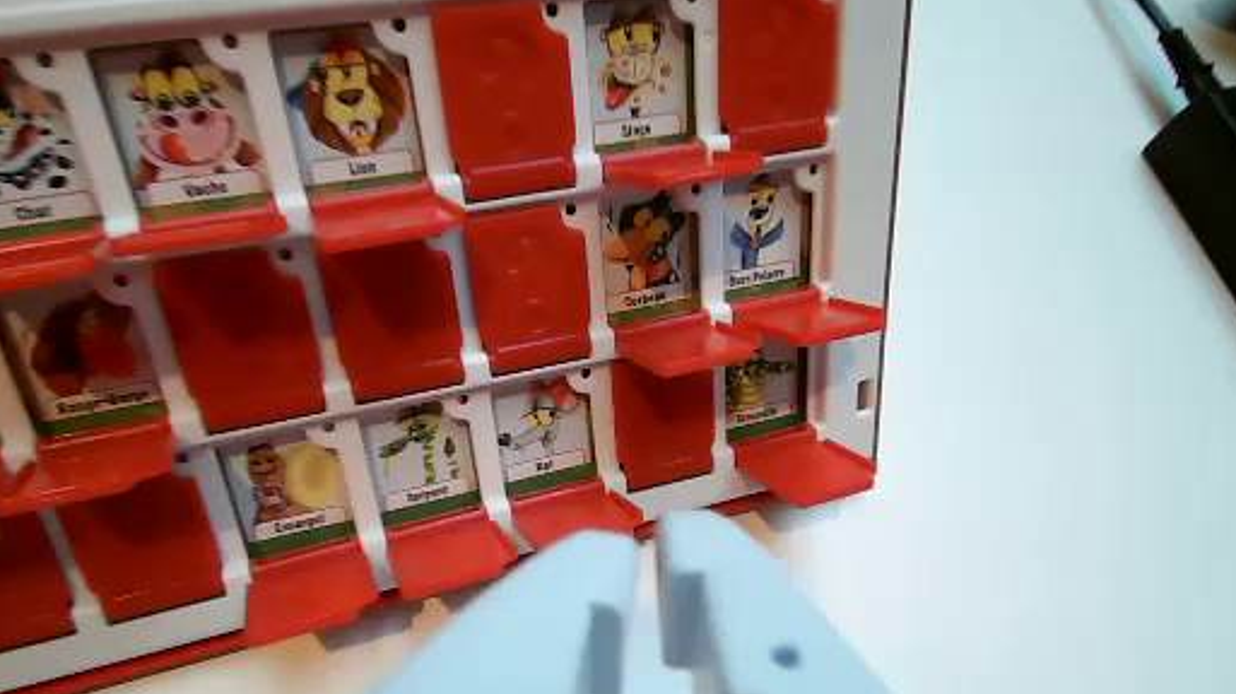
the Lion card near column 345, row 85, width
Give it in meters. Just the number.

0.024

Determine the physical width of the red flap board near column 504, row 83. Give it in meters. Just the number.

0.026

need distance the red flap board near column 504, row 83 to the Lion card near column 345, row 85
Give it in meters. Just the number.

0.032

